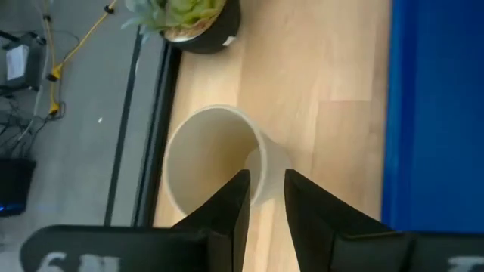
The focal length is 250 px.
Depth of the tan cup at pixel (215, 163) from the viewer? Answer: About 21cm
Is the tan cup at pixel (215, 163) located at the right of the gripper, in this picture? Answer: No
